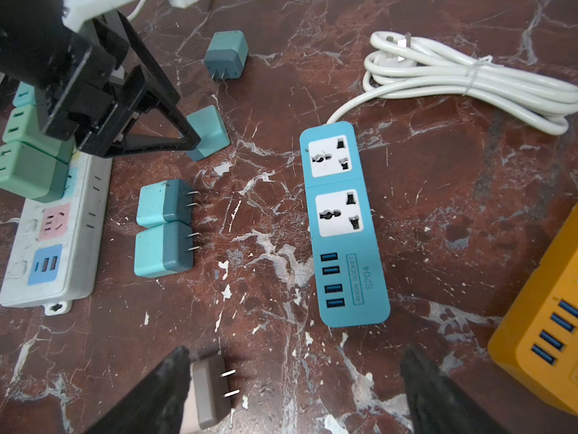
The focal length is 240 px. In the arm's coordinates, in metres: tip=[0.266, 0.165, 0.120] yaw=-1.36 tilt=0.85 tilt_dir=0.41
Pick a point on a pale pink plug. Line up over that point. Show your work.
Pale pink plug: at (210, 391)
Going straight down, the gripper lands at: (324, 338)
Error right in the image ≈ -0.082 m
Error up in the image ≈ -0.034 m
Image right, in the arm's axes = (cos(yaw), sin(yaw)) = (cos(-1.36), sin(-1.36)) = (0.209, -0.978)
Image up, in the arm's axes = (-sin(yaw), cos(yaw)) = (0.978, 0.209)
Move = error right × image right + error up × image up = -0.082 × (0.209, -0.978) + (-0.034) × (0.978, 0.209) = (-0.050, 0.073) m
Target = tip + move = (0.266, 0.165) + (-0.050, 0.073) = (0.216, 0.238) m
Distance to move = √((-0.050)² + 0.073²) = 0.088 m
Lined up to begin with (within 0.02 m)? 0.088 ≥ 0.02, so no
